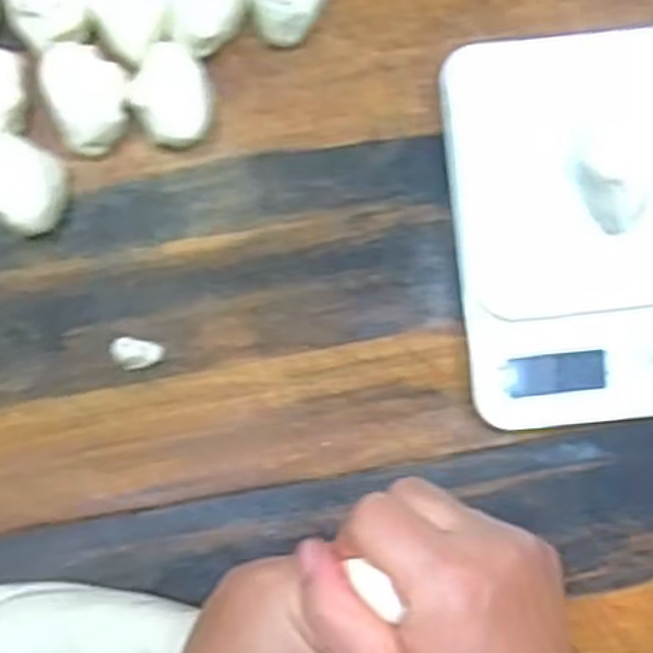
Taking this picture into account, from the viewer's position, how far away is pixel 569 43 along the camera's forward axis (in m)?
0.503

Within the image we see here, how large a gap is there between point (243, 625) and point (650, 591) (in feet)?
0.861

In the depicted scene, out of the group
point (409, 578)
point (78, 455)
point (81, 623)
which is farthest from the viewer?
point (78, 455)

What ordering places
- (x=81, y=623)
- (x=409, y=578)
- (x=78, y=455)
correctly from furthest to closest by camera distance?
1. (x=78, y=455)
2. (x=81, y=623)
3. (x=409, y=578)

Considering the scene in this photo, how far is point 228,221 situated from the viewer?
52.9 centimetres

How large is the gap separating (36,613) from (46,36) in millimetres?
297

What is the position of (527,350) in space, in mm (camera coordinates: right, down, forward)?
(105, 13, 492)

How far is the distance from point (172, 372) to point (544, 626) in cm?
26.1

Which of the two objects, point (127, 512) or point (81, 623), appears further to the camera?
point (127, 512)

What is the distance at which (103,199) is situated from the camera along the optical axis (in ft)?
1.760

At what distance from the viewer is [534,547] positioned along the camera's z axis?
0.348 metres

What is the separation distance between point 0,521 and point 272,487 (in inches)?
5.73

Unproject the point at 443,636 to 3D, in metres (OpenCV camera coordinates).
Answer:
(0.040, 0.106, 0.313)

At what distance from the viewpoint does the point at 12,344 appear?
52.5 cm

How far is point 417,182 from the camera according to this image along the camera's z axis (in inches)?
20.90

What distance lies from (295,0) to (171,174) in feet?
0.367

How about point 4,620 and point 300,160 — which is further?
point 300,160

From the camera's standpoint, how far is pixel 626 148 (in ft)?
1.612

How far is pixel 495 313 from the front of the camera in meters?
0.494

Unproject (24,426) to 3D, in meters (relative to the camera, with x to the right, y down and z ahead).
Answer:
(-0.160, 0.054, 0.518)

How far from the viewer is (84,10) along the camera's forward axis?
52.4cm

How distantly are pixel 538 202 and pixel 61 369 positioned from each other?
0.268m

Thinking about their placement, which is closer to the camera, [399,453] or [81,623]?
[81,623]
